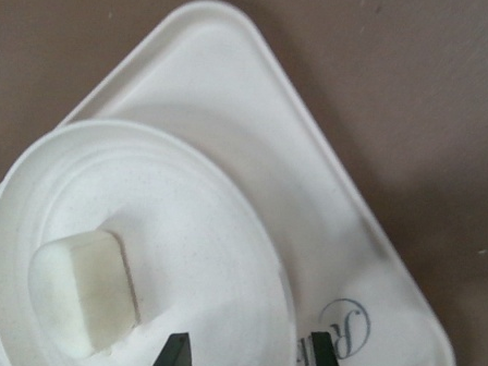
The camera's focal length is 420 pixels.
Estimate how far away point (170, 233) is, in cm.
22.2
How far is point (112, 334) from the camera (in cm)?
22.1
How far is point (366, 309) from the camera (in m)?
0.196
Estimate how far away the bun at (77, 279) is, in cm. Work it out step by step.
Actual size ≈ 5.9 cm
Edge pixels: (66, 238), (97, 351)
Apparent size = √((97 − 66)² + (351 − 238)²) = 117 px
Depth = focal length × actual size / apparent size = 420 × 5.9 / 117 = 21.2 cm
